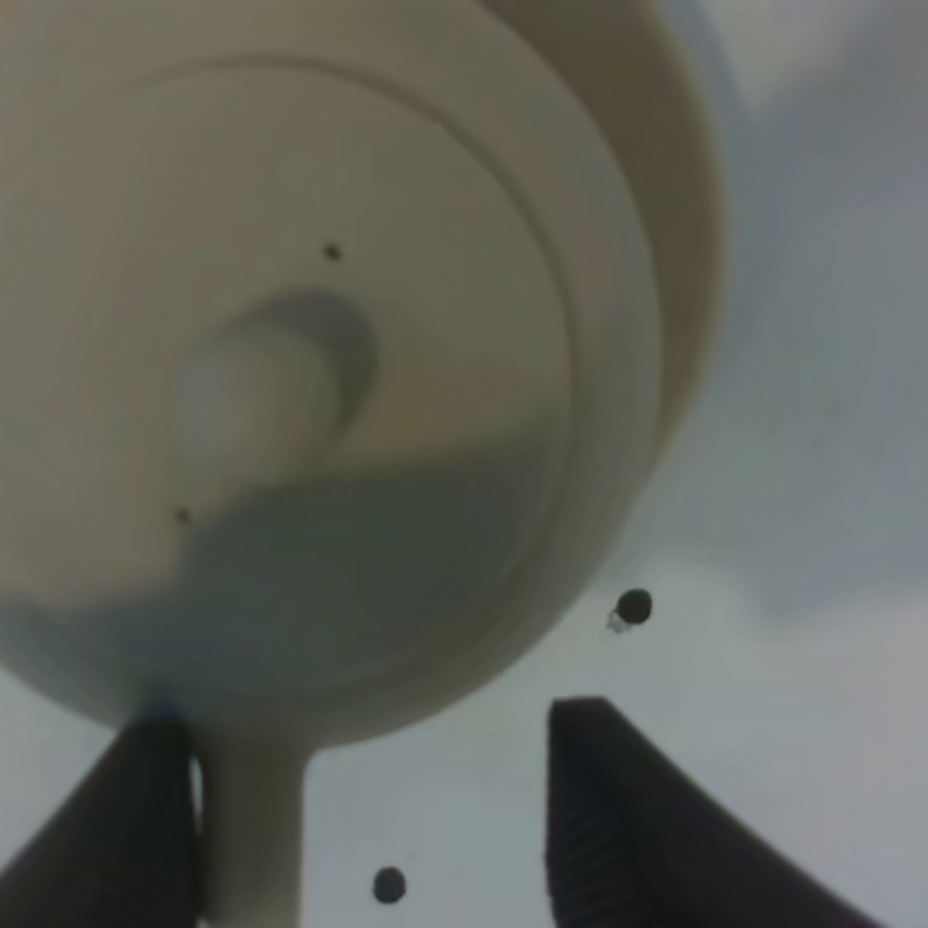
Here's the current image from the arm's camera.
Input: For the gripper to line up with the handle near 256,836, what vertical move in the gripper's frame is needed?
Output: down: 0.2 inches
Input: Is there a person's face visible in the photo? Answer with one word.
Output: No
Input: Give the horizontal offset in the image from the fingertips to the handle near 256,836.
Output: left: 0.4 inches
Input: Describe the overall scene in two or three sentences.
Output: A large, round beige object with a raised knob in the middle fills the upper left of the view, and a narrow straight piece extends down from it. Two dark gripper fingers reach in from the bottom edge. Behind them is a pale surface with shadows across it, and the picture is rather blurry.
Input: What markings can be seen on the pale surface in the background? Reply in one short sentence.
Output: It has a couple of dark round spots on it.
